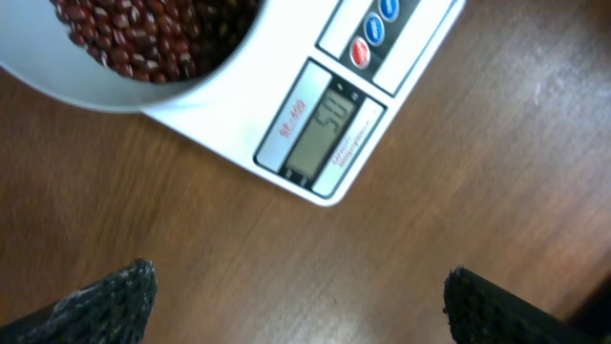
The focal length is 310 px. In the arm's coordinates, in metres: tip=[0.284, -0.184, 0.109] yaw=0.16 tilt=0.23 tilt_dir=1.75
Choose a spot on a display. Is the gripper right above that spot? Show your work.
Display: pixel (334, 113)
Where the gripper would land: (305, 190)
Error right in the image ≈ 0.017 m
Error up in the image ≈ 0.048 m
Image right, in the arm's axes = (cos(yaw), sin(yaw)) = (cos(0.16), sin(0.16)) = (0.987, 0.159)
Image up, in the arm's axes = (-sin(yaw), cos(yaw)) = (-0.159, 0.987)
Move = error right * image right + error up * image up = 0.017 * (0.987, 0.159) + 0.048 * (-0.159, 0.987) = (0.009, 0.050) m
Target = tip + move = (0.284, -0.184) + (0.009, 0.050) = (0.293, -0.134) m
Distance to move = sqrt(0.009^2 + 0.050^2) = 0.051 m
Lined up (within 0.02 m)? 0.051 >= 0.02, so no
